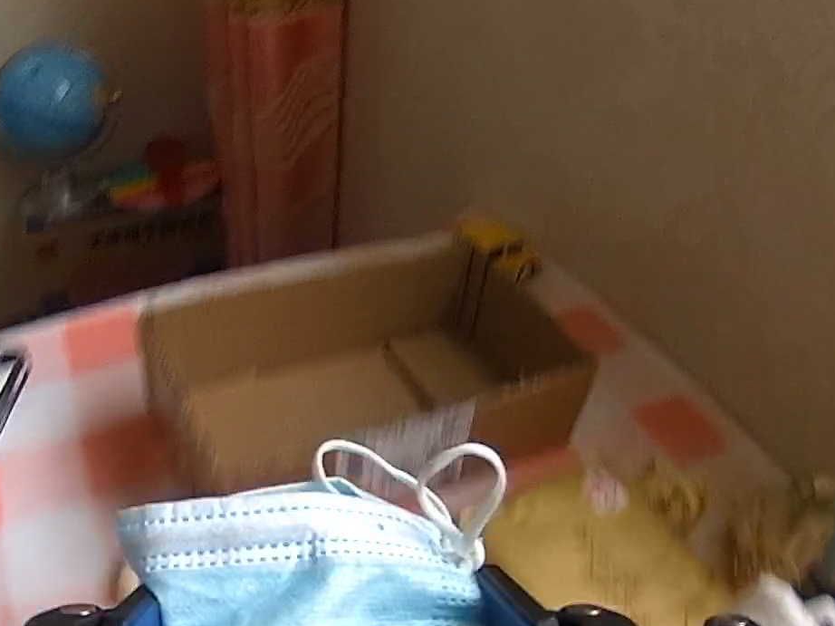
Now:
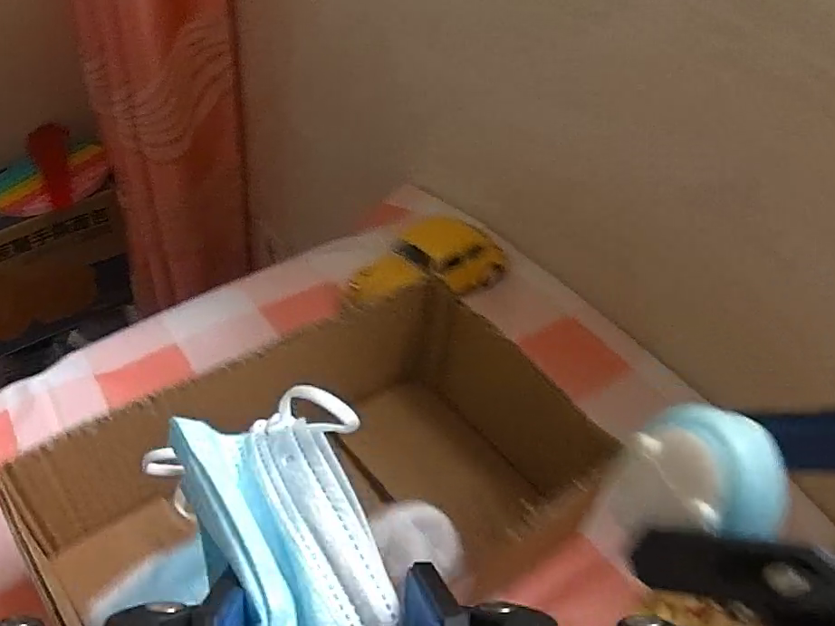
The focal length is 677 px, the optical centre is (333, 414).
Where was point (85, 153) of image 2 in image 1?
[198, 166]
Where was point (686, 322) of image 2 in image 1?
[676, 312]
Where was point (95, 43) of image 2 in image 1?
[224, 65]
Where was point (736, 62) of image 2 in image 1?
[715, 103]
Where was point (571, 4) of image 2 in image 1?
[602, 61]
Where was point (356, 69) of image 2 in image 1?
[440, 110]
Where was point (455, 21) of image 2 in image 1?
[519, 73]
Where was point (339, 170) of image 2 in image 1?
[418, 195]
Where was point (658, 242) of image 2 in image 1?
[657, 248]
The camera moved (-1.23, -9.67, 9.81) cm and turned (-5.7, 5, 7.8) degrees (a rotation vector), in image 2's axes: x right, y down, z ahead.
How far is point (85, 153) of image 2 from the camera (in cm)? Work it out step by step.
Same point in image 1: (198, 166)
Lens distortion: too large to triangulate
Depth by eye ≈ 92.7 cm
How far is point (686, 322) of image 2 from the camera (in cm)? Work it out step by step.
Same point in image 1: (676, 312)
Lens distortion: too large to triangulate
Depth by eye ≈ 36.3 cm
